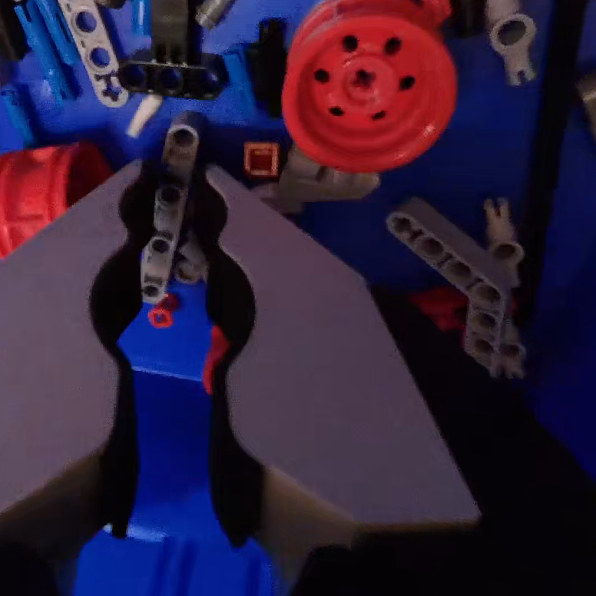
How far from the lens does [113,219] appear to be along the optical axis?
0.349ft

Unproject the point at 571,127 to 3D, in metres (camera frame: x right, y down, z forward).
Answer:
(0.054, -0.037, 0.139)

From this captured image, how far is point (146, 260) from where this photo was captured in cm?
15.0

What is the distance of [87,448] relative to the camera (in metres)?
0.069

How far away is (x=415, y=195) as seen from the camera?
15.0 centimetres

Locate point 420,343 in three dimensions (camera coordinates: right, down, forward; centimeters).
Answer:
(1.5, 0.5, 9.2)

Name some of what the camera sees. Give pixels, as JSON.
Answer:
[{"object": "grey beam", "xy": [168, 207]}]

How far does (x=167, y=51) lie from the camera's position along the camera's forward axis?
12.1 centimetres

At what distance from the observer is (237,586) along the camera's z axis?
16.1 cm

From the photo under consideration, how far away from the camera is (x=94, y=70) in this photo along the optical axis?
126 mm

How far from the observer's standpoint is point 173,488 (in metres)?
0.174
